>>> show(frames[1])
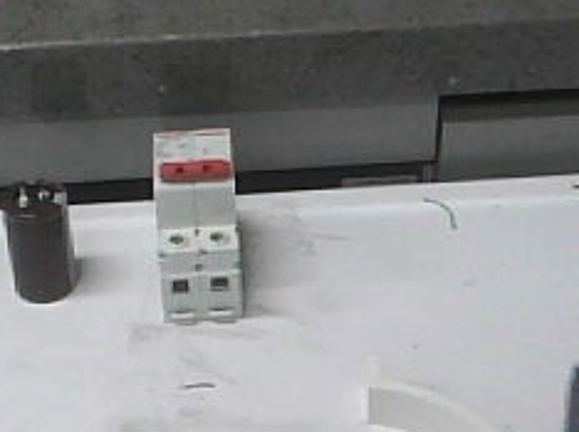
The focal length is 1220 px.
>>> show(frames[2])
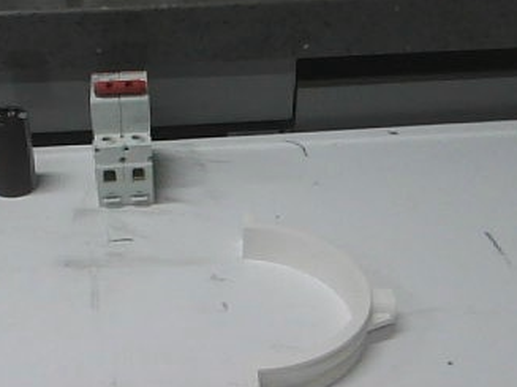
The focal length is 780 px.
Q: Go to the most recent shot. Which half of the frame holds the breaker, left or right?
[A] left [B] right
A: A
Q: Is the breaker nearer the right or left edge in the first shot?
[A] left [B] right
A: A
